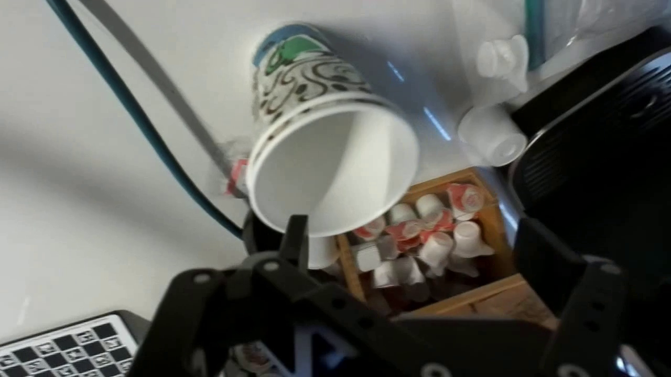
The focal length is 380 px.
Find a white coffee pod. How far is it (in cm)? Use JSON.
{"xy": [472, 247], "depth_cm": 42.0}
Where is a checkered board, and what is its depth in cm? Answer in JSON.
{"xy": [85, 350], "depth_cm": 42.8}
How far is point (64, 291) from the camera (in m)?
0.378
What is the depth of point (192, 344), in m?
0.084
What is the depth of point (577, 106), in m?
0.339
